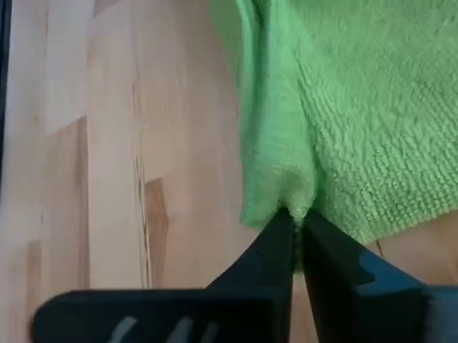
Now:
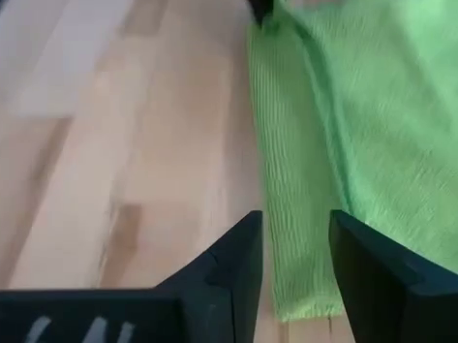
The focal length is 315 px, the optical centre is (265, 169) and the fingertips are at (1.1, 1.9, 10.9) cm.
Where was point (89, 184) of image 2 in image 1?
[116, 173]
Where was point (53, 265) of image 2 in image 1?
[113, 253]
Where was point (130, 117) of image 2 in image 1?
[128, 94]
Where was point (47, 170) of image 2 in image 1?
[84, 173]
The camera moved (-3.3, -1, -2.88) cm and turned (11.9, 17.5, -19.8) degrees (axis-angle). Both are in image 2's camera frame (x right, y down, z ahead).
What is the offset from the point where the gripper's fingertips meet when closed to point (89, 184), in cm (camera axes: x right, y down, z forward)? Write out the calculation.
In image 1: (116, 173)
Lens distortion: small
With the camera's turn undone = (116, 173) rotated by (-11.9, -17.5, 19.8) degrees = (-29, 164)
Disparity in x = -29 − 89 = -118 px
Pixels from centre = -29 − 265 = -294 px
Depth = (focal length × move right − pixels from centre × move ahead) ÷ disparity = (315 × (-3.3) − (-294) × (-2.88)) ÷ (-118) = (-1039.5 − 846.72) ÷ (-118) = -1886.22 ÷ (-118) = 16.0 cm
Right of the camera = (x − centre x) × depth ÷ focal length = (89 − 265) × 16.0 ÷ 315 = -8.9 cm
Down from the camera = (y − centre y) × depth ÷ focal length = (184 − 169) × 16.0 ÷ 315 = 0.8 cm
From the fingertips = (right, down, depth) − fingertips = (-8.9, 0.8, 16.0) − (1.1, 1.9, 10.9) = (-10.0, -1.1, 5.1) cm
Between the fingers? no
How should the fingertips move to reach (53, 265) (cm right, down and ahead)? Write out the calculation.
In image 1: (113, 253)
Lens distortion: small
With the camera's turn undone = (113, 253) rotated by (-11.9, -17.5, 19.8) degrees = (-92, 262)
Disparity in x = -92 − 53 = -145 px
Pixels from centre = -92 − 265 = -357 px
Depth = (focal length × move right − pixels from centre × move ahead) ÷ disparity = (315 × (-3.3) − (-357) × (-2.88)) ÷ (-145) = (-1039.5 − 1028.16) ÷ (-145) = -2067.66 ÷ (-145) = 14.3 cm
Right of the camera ≈ -9.8 cm
Down from the camera ≈ 4.4 cm
From the fingertips = (right, down, depth) − fingertips = (-9.8, 4.4, 14.3) − (1.1, 1.9, 10.9) = (-10.9, 2.5, 3.4) cm
Between the fingers? no
